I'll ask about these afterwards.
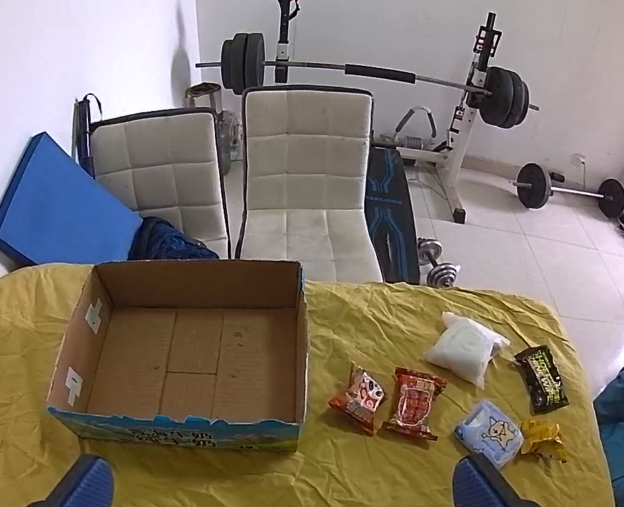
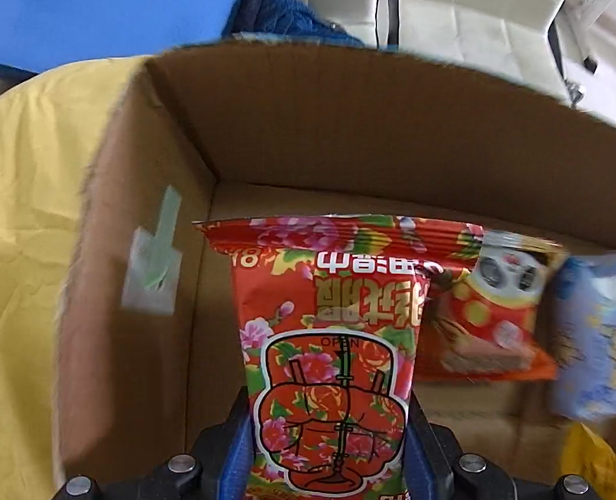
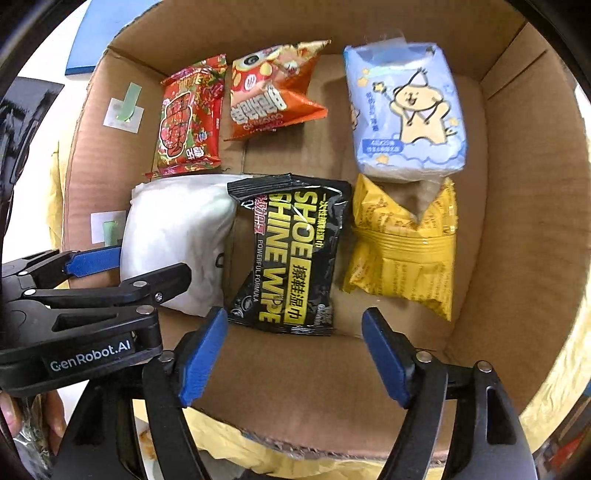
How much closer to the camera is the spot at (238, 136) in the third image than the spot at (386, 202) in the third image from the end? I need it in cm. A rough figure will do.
162 cm
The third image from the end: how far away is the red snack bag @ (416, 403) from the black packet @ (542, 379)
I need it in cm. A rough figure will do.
About 24 cm
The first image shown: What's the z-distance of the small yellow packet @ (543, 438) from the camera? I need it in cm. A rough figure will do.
About 50 cm
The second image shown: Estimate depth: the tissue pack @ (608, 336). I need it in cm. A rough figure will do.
About 14 cm
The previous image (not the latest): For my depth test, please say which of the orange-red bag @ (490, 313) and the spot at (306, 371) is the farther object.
The orange-red bag @ (490, 313)
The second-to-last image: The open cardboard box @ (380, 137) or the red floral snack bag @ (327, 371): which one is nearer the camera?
The red floral snack bag
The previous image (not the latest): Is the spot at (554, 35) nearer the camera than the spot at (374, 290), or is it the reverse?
The spot at (374, 290)
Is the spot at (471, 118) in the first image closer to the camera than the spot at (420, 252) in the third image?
No
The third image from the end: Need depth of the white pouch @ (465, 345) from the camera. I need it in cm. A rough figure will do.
About 60 cm
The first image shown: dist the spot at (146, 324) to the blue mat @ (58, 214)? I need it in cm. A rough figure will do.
About 42 cm
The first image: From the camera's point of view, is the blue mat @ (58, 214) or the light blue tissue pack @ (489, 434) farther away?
The blue mat
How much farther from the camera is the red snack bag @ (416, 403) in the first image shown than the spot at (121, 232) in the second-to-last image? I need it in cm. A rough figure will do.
44 cm
